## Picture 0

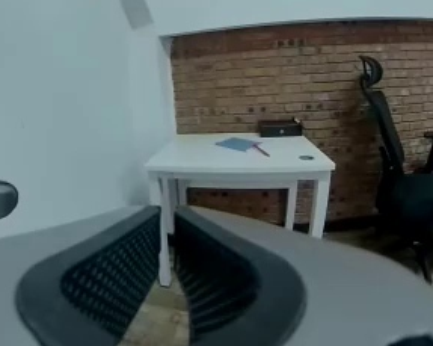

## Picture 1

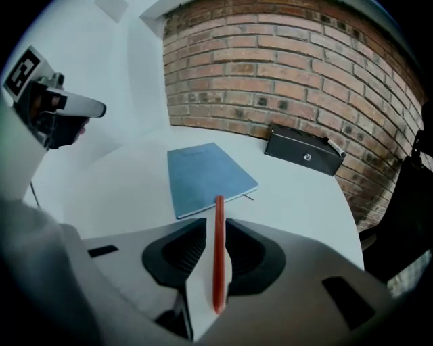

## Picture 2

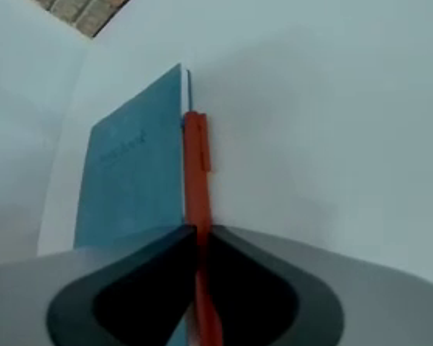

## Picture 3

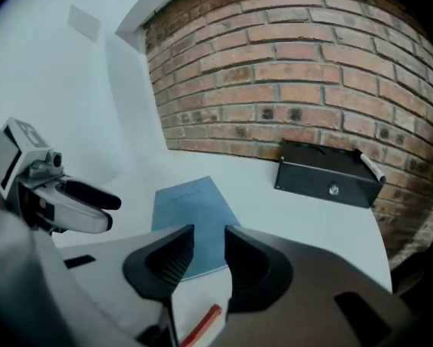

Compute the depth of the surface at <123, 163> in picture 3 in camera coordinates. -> 0.44 meters
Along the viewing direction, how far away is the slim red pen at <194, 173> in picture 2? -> 0.13 meters
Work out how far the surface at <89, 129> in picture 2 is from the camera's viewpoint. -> 0.27 meters
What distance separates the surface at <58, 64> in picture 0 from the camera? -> 0.61 meters
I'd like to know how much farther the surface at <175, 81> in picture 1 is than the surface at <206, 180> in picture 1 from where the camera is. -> 0.20 meters
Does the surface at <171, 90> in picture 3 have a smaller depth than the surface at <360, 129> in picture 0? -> Yes
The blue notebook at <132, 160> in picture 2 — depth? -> 0.17 meters
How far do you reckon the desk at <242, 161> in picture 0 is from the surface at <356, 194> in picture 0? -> 1.08 meters
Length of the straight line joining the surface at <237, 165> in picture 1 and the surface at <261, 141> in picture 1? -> 0.21 meters
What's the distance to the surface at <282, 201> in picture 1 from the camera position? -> 0.16 meters
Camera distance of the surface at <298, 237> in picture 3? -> 0.15 meters
